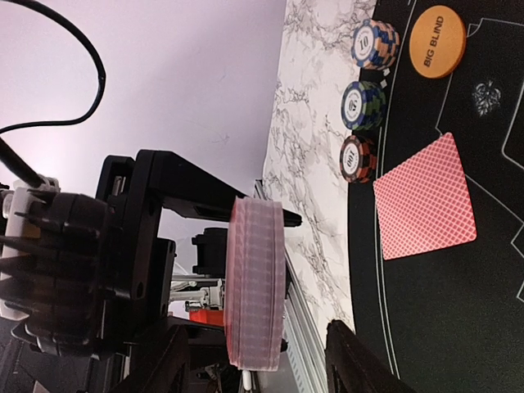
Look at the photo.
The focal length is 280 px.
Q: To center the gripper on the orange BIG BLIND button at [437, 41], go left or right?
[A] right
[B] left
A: [A] right
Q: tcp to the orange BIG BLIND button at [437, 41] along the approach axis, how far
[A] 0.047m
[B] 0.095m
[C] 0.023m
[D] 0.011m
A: [B] 0.095m
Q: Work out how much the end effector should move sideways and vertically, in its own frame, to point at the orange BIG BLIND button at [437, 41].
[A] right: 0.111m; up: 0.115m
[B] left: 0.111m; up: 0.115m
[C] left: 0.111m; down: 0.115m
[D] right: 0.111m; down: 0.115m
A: [A] right: 0.111m; up: 0.115m
